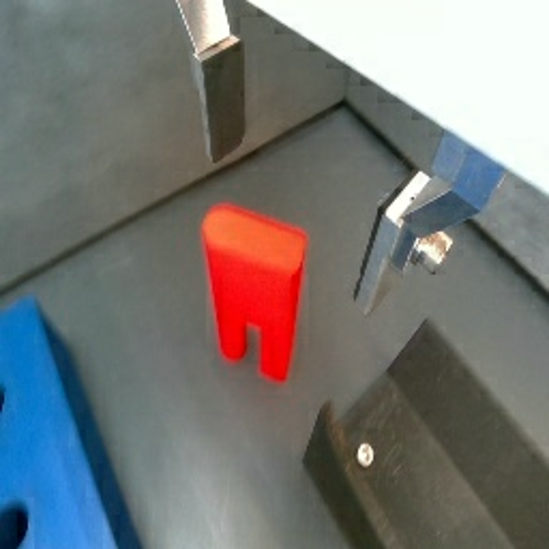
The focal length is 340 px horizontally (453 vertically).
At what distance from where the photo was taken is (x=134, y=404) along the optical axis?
0.231m

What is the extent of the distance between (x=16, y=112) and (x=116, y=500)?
0.743ft

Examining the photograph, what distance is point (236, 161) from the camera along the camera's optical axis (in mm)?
341

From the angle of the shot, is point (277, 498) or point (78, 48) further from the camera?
point (78, 48)

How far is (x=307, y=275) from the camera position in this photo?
284mm

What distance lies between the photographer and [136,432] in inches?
8.76

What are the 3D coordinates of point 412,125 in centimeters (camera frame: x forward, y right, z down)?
(34.0, 14.7, -11.6)

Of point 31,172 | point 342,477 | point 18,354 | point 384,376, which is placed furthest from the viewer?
point 31,172

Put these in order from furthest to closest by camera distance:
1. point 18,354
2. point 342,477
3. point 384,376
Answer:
1. point 384,376
2. point 18,354
3. point 342,477

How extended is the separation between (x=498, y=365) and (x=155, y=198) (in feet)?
0.986

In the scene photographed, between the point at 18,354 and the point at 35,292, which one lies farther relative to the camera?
the point at 35,292

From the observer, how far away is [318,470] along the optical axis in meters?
0.192

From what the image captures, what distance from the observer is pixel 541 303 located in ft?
0.910

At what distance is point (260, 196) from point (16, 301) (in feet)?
0.705

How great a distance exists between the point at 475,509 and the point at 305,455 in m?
0.105

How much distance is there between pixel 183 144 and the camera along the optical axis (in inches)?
12.23

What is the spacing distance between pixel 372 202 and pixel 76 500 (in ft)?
0.943

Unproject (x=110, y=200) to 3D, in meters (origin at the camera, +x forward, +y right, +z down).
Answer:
(0.289, -0.136, -0.049)

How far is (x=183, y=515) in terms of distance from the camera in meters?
0.202

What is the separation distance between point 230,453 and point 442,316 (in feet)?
0.605

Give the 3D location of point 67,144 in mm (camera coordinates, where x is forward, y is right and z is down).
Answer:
(270, -163, -80)

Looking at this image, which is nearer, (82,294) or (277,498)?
(277,498)

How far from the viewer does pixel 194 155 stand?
1.038 feet
